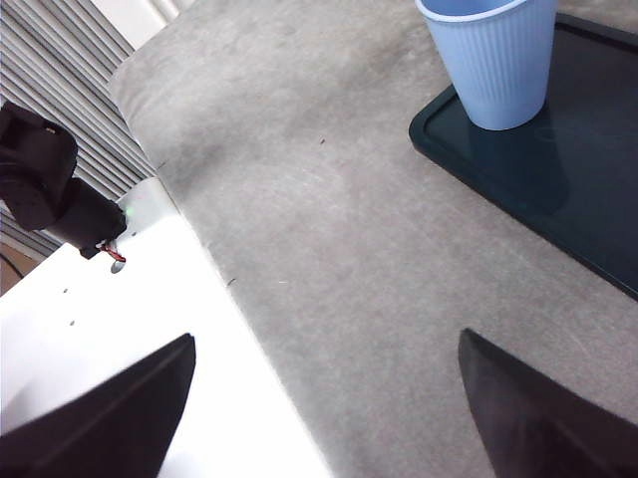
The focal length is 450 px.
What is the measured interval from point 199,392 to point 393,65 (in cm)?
34.7

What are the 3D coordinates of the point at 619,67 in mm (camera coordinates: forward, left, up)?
(326, -212, 124)

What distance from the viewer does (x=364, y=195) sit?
1.222 ft

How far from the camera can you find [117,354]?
0.399 metres

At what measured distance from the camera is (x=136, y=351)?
0.390m

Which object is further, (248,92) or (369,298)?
(248,92)

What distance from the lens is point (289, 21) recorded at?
0.586 m

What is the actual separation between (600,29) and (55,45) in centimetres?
115.2

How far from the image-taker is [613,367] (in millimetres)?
236

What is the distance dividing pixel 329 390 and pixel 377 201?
15.2cm

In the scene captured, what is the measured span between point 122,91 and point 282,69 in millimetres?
318

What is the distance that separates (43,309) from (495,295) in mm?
457

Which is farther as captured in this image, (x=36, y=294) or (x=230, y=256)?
(x=36, y=294)

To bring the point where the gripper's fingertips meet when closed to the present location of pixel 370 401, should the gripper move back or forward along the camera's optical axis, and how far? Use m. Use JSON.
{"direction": "forward", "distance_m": 0.157}

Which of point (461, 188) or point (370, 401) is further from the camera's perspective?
point (461, 188)

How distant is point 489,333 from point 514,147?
5.57 inches

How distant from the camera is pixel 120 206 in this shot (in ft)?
1.719

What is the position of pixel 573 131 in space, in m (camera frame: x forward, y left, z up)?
(0.315, -0.172, 0.074)

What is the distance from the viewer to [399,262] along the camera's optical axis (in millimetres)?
324

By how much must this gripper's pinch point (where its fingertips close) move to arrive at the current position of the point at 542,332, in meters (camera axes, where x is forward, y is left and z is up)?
(0.136, -0.123, -0.025)

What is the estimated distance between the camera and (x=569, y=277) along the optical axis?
0.883 ft

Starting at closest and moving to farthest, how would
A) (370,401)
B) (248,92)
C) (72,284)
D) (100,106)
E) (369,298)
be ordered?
1. (370,401)
2. (369,298)
3. (72,284)
4. (248,92)
5. (100,106)

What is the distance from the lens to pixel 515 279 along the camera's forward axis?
0.282 m

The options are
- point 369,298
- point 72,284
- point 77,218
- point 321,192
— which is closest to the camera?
point 369,298

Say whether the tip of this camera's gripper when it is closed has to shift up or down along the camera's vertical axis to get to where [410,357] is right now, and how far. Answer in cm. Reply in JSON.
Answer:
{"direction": "down", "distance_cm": 4.6}

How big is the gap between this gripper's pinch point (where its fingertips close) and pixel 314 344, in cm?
20.1

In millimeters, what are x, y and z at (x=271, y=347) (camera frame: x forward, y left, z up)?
(333, 41, -81)
